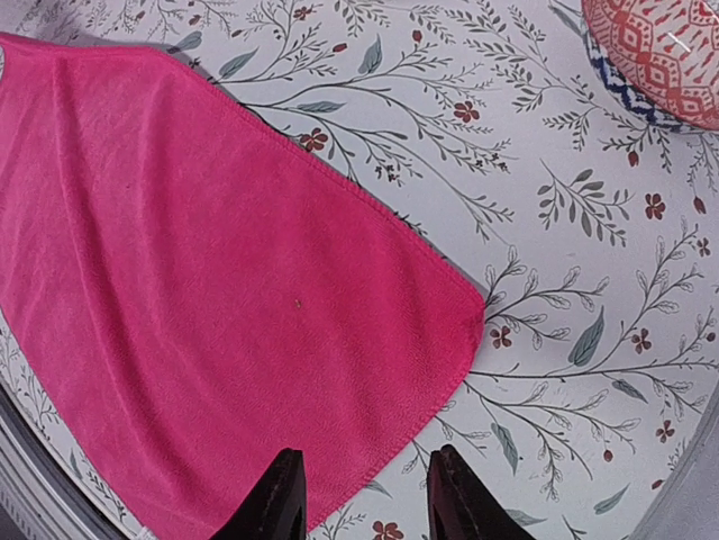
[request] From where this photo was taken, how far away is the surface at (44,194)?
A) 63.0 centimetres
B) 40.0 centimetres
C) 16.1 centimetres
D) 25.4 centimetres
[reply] D
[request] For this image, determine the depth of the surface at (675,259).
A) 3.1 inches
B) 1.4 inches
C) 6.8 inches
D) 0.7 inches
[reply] C
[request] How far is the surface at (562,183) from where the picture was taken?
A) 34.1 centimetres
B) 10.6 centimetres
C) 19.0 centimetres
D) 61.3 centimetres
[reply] C
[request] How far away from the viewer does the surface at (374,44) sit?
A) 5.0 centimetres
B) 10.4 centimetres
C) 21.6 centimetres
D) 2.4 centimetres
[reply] C
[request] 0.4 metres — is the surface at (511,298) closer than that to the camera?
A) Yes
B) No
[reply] A
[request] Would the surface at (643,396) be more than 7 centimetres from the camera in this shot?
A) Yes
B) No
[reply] A
